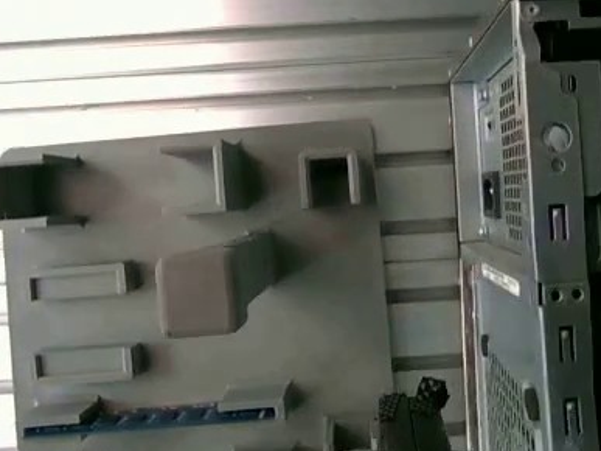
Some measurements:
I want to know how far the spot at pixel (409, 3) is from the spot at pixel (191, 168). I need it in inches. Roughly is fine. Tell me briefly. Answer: Roughly 6 inches in a straight line.
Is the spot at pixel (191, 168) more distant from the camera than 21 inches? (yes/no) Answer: no
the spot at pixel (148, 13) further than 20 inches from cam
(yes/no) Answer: no
